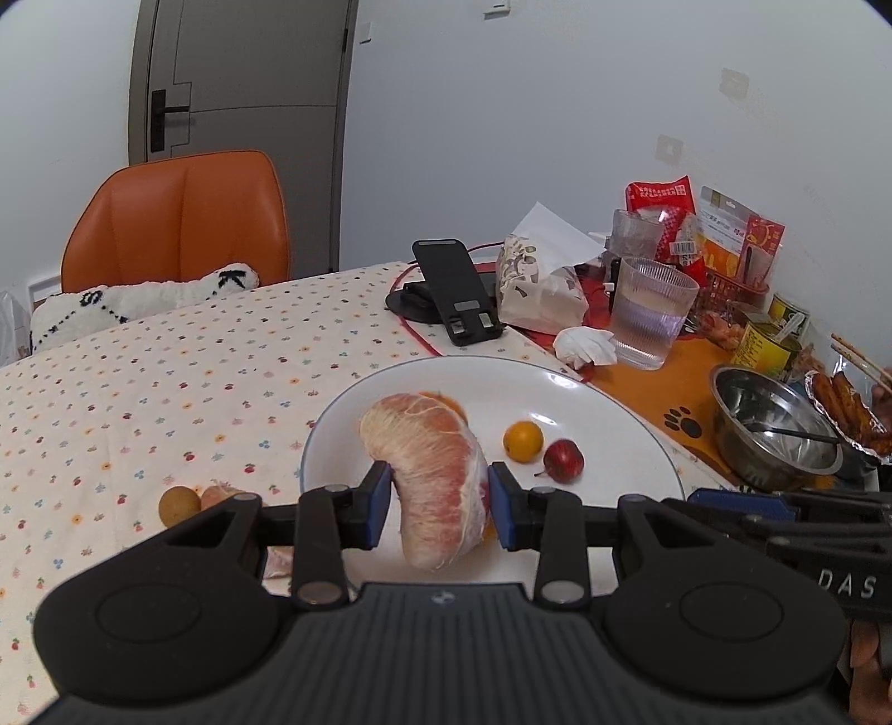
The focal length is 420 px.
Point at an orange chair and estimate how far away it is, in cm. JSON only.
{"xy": [178, 217], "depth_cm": 61.3}
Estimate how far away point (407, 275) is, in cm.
52.8
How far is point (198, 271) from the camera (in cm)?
64.3
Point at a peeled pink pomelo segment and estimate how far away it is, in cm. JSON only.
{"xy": [423, 446], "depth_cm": 15.7}
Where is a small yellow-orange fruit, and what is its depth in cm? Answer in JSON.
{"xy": [523, 440], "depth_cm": 24.8}
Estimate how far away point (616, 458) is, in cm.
24.2
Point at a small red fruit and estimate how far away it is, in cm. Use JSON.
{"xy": [563, 460], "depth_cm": 23.0}
